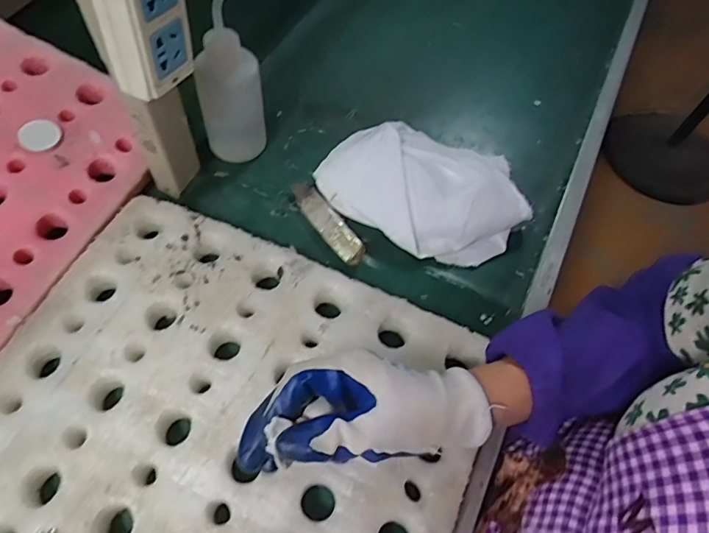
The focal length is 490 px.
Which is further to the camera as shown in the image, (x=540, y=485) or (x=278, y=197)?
(x=278, y=197)

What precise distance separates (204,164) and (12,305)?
222mm

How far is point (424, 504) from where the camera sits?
352 millimetres

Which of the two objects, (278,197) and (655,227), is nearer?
(278,197)

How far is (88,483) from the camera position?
345 millimetres

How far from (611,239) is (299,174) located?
1.485 meters

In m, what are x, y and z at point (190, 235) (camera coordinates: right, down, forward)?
(-0.150, -0.028, 0.449)

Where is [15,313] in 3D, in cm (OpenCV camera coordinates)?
(-27.4, 3.8, 39.8)

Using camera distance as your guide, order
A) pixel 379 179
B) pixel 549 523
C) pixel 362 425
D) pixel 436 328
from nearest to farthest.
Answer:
pixel 362 425
pixel 549 523
pixel 436 328
pixel 379 179

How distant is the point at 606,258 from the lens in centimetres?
171.2

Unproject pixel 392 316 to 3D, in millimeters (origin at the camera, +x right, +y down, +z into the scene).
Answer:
(33, 44, 427)

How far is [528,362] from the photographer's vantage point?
352mm

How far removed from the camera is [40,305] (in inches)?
15.98

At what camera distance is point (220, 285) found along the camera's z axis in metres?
0.428

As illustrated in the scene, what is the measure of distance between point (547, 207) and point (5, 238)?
1.747ft

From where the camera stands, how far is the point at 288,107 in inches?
22.78

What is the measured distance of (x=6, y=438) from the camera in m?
0.358

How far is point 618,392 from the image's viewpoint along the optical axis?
36.3 centimetres

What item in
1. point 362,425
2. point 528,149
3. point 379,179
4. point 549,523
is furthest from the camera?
point 528,149

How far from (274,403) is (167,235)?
0.714 ft

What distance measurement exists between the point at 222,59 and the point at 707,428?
0.448m

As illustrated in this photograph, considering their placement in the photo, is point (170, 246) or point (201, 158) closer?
point (170, 246)

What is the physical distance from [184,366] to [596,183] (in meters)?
1.591
